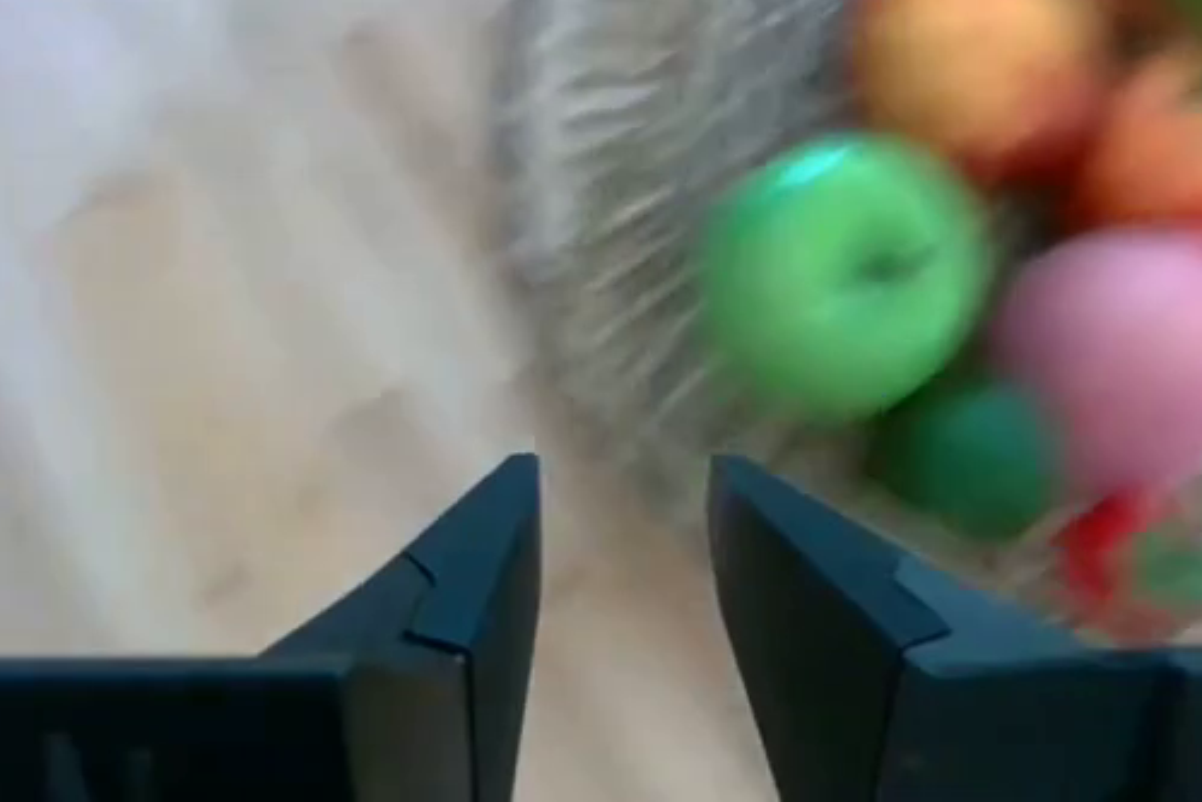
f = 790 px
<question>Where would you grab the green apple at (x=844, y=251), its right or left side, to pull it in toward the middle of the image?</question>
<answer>left</answer>
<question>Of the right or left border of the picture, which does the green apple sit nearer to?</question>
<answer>right</answer>
